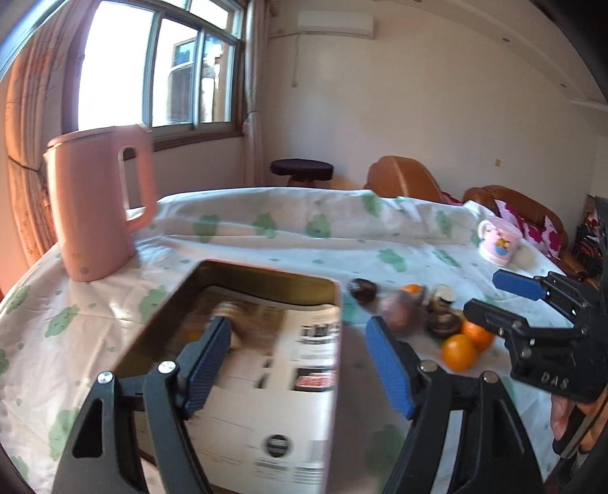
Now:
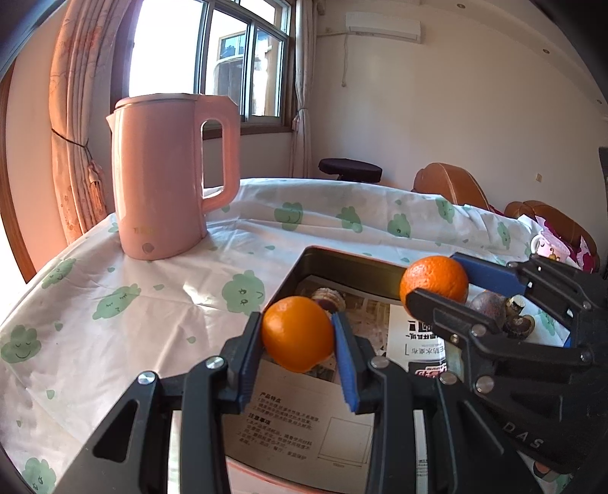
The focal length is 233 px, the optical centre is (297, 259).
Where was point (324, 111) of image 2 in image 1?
[275, 113]
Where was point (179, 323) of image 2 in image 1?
[103, 336]
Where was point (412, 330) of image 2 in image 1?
[305, 335]
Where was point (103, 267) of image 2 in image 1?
[52, 291]
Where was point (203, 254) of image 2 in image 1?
[130, 272]
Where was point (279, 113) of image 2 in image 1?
[230, 118]
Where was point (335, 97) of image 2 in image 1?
[286, 98]
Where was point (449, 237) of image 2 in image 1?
[376, 232]
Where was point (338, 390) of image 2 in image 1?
[220, 393]
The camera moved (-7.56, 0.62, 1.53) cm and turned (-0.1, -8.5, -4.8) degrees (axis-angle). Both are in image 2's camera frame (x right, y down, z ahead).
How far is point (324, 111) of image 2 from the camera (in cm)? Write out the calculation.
In image 1: (275, 113)
Lens distortion: too large to triangulate
Depth by eye ≈ 211.9 cm
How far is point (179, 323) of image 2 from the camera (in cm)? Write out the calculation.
In image 1: (103, 336)
Lens distortion: too large to triangulate
Depth by eye ≈ 18.6 cm
